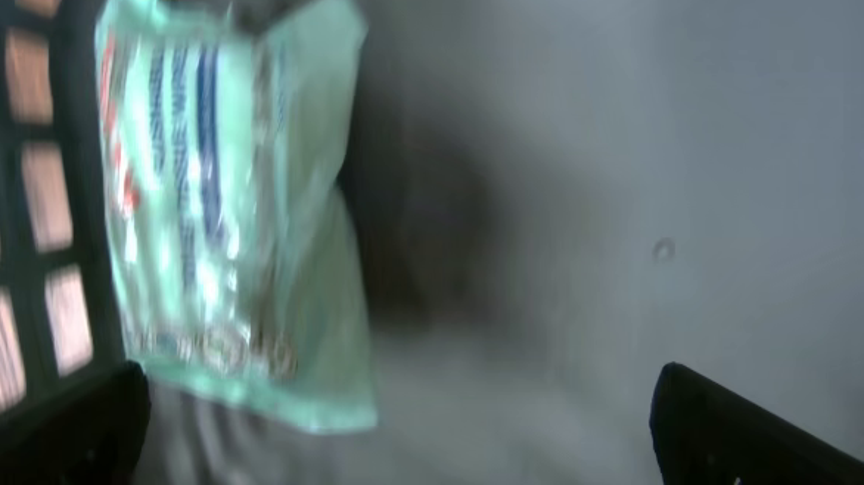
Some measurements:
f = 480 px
**Question:** Compared to the grey basket at (3, 128), does the pale green packet lie to the left or the right in this wrist-camera image?
**Answer:** right

**Question:** If the robot picked up the pale green packet, which way would it have to carry it in the image to reach the grey basket at (3, 128), down or up?
**Answer:** up

**Question:** do the fingertips undershoot the grey basket at (3, 128) when the gripper goes 2 cm forward? Answer yes or no.
**Answer:** yes

